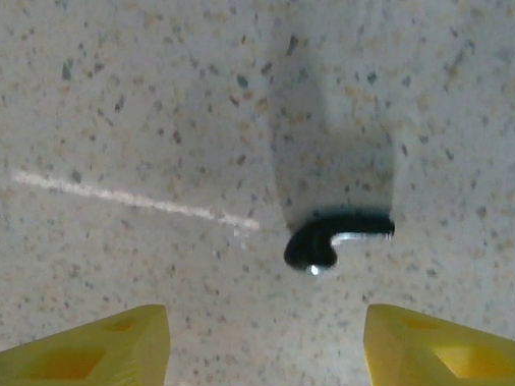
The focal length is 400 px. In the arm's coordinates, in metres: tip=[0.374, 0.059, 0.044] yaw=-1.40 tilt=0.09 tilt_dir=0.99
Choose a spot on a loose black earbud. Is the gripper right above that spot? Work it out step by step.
Loose black earbud: at (335, 237)
Spot straight below the gripper: (272, 243)
Error right in the picture ~ 0.019 m
Error up in the picture ~ 0.005 m
Picture right, in the arm's axes = (cos(yaw), sin(yaw)) = (cos(-1.40), sin(-1.40)) = (0.170, -0.985)
Picture up, in the arm's axes = (-sin(yaw), cos(yaw)) = (0.985, 0.170)
Move = error right * picture right + error up * picture up = 0.019 * (0.170, -0.985) + 0.005 * (0.985, 0.170) = (0.008, -0.018) m
Goal = tip + move = (0.374, 0.059) + (0.008, -0.018) = (0.382, 0.041) m
Distance to move = sqrt(0.008**2 + (-0.018)**2) = 0.01970 m
Lined up (within 0.02 m)? 0.01970 < 0.02, so yes
